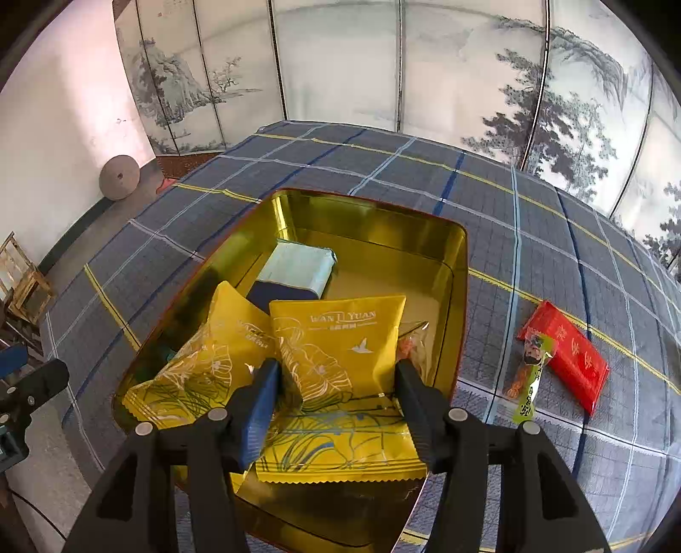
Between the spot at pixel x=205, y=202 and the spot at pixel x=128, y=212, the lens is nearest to the spot at pixel x=205, y=202.
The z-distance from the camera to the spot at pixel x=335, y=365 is 4.2 inches.
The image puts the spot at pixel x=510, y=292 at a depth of 8.0 inches.
